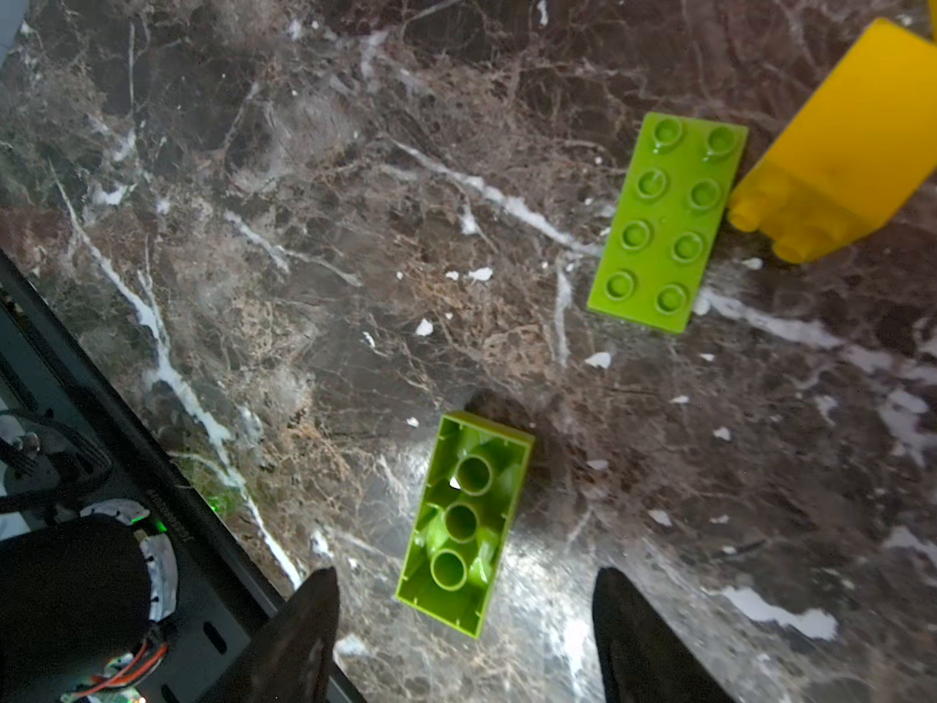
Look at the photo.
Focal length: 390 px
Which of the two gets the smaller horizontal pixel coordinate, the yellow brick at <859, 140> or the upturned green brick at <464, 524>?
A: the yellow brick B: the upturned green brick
B
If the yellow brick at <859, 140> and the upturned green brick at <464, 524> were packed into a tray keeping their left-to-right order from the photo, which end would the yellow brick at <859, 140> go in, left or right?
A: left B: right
B
